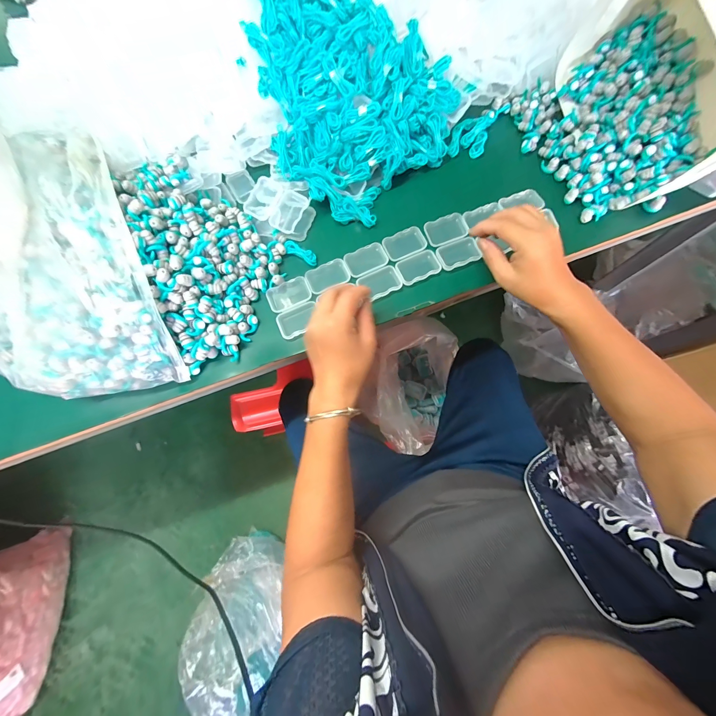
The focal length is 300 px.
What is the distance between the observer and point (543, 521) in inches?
11.01

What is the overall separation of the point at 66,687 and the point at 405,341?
1.460 metres

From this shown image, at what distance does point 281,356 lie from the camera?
0.389 metres

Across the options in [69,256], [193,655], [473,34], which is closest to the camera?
[69,256]

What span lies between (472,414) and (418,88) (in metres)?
0.488

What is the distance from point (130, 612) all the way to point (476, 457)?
4.127ft

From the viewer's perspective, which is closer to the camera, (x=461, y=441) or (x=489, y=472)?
(x=489, y=472)

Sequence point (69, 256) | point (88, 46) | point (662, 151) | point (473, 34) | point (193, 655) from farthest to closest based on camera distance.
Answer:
point (193, 655)
point (88, 46)
point (473, 34)
point (662, 151)
point (69, 256)

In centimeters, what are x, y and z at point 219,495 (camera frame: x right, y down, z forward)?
(-46.1, 45.7, 101.1)

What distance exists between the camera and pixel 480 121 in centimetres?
46.0

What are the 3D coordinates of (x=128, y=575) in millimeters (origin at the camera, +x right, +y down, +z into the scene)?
(-759, 720, 1007)

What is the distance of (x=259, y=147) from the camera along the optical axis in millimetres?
430

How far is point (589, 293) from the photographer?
324mm

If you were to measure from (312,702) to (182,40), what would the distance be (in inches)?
35.59

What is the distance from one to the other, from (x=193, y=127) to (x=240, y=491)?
0.983 meters

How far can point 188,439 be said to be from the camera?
103.4cm

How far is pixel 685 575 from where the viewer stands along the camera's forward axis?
0.194 m

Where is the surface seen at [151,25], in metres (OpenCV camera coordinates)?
(-0.366, -0.589, 0.539)

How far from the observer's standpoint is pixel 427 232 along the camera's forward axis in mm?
420

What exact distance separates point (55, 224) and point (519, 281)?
0.488 metres

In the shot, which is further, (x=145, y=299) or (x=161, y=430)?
(x=161, y=430)

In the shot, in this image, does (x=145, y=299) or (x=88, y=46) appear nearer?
(x=145, y=299)

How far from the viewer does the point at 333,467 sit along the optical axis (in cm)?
31.3
